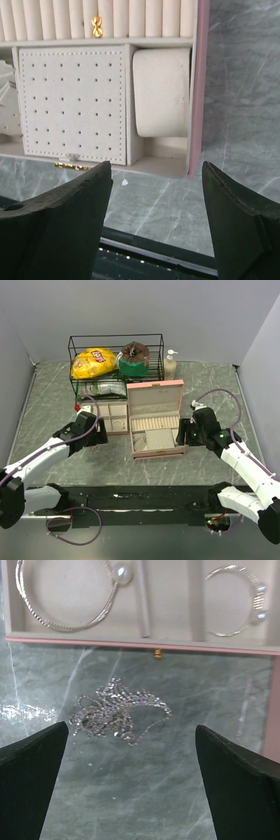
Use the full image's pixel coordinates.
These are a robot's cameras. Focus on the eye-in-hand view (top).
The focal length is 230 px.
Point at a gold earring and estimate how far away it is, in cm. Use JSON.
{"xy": [95, 25], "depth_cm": 18.3}
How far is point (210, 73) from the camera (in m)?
0.236
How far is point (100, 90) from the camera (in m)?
0.187
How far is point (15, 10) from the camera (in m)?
0.199
